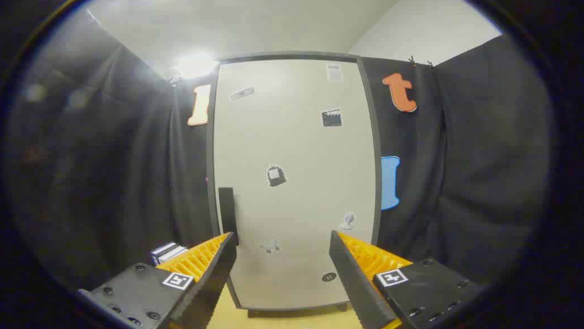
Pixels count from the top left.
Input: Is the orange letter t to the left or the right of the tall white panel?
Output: Right
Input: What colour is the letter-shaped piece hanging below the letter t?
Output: It is light blue.
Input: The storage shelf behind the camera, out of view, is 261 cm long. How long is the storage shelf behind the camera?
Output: The storage shelf behind the camera is 261 cm long.
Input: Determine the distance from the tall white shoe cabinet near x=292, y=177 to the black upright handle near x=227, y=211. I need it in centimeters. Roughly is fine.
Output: Approximately 15 cm
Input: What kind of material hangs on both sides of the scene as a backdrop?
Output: Fabric
